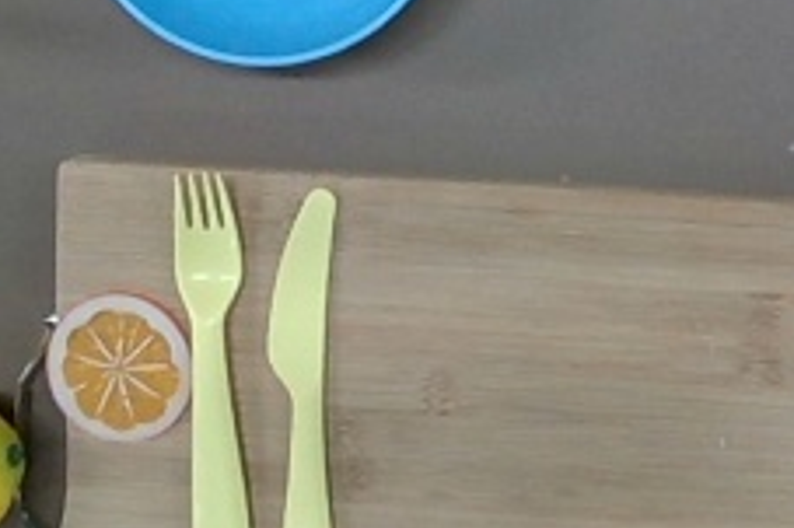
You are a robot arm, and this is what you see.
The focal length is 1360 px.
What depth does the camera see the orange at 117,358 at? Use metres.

approximately 0.523 metres

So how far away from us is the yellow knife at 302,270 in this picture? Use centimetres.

approximately 51.9 centimetres

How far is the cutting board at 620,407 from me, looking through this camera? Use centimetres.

approximately 52.5 centimetres

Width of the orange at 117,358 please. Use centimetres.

approximately 5.5 centimetres

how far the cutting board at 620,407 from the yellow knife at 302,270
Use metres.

approximately 0.133 metres

